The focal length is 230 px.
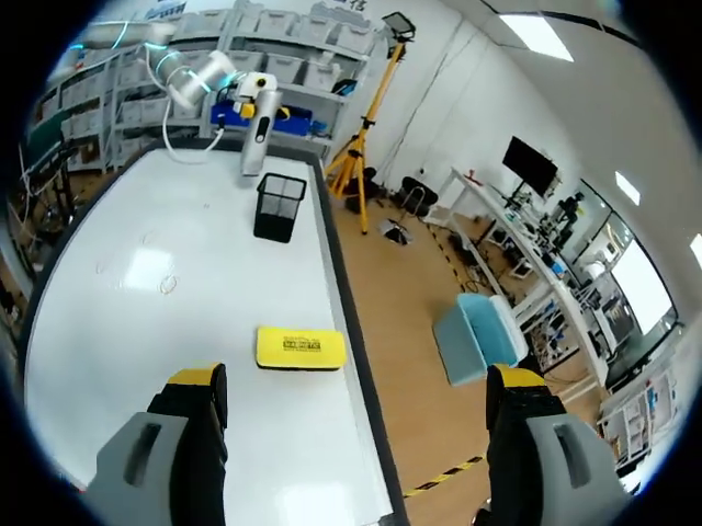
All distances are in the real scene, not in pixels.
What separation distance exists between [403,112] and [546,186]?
169.2 cm

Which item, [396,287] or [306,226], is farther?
[396,287]

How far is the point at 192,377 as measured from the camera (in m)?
0.067

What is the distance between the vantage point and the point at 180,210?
35.6 centimetres

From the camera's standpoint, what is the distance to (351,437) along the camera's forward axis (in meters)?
0.223

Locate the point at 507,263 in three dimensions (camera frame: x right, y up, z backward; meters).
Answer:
(2.227, 0.071, -2.908)

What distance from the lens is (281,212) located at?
0.363 meters

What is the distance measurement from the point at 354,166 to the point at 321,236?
1.676 metres

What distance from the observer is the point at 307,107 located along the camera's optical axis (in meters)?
1.869

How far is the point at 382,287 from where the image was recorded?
5.243ft

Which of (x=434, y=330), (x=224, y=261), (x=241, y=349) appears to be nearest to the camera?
(x=241, y=349)

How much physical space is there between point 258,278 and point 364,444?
278mm

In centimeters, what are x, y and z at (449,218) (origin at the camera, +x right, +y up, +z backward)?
(113.5, 61.2, -264.4)

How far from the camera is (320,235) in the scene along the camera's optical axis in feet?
1.514

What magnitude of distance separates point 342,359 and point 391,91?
2.613 metres

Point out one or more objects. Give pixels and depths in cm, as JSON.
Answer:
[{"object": "eraser", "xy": [301, 346], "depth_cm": 25.9}, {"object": "pen holder", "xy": [279, 206], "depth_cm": 35.3}]

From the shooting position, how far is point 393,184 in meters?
2.801

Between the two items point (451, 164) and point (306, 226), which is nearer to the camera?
point (306, 226)
